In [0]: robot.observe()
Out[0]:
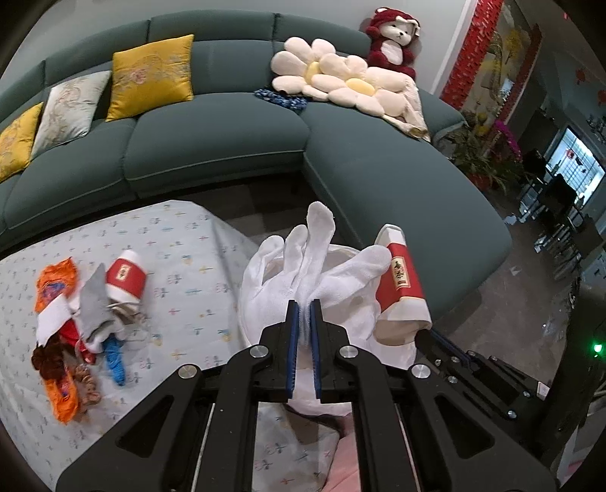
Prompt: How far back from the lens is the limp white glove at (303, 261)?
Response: 14.6 centimetres

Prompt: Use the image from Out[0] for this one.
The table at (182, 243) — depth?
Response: 35.3 centimetres

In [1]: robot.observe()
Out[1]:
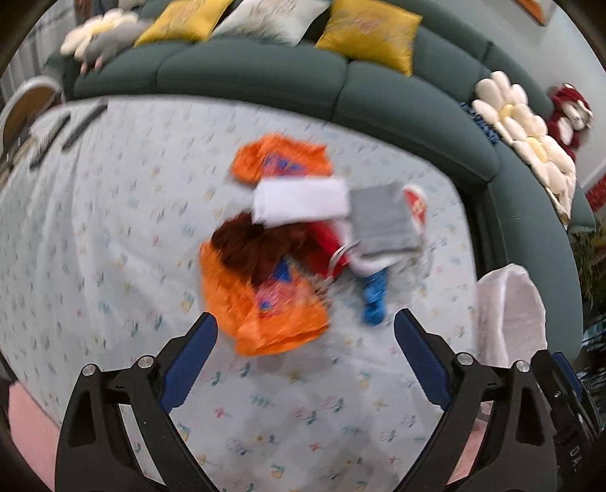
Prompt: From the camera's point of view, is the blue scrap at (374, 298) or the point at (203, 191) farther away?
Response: the point at (203, 191)

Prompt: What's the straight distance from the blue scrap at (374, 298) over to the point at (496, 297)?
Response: 20.7 centimetres

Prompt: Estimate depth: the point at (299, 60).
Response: 63.3 centimetres

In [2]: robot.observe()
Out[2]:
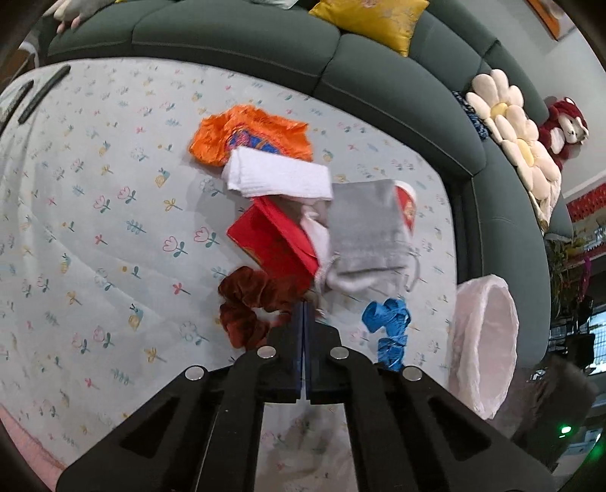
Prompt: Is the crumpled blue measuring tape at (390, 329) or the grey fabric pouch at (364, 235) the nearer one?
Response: the crumpled blue measuring tape

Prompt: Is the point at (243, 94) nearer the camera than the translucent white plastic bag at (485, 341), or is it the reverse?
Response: the point at (243, 94)

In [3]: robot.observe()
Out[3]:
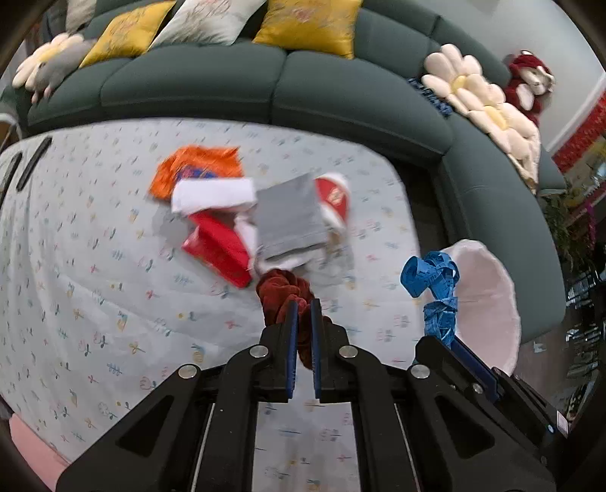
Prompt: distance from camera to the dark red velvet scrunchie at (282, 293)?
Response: 13.5 centimetres

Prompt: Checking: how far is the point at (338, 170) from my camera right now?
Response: 36.0 centimetres

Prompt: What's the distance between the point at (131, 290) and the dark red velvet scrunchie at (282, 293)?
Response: 19.7 centimetres

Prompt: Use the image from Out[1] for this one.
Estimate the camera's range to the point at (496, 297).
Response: 24.7 centimetres

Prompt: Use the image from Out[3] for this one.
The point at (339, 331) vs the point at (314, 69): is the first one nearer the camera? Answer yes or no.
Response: yes

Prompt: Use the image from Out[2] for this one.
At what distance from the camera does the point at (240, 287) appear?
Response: 18.0 centimetres

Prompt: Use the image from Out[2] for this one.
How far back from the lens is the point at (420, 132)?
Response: 63.9 centimetres

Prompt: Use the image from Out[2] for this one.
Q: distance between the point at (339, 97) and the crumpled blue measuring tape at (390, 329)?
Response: 67.8 centimetres

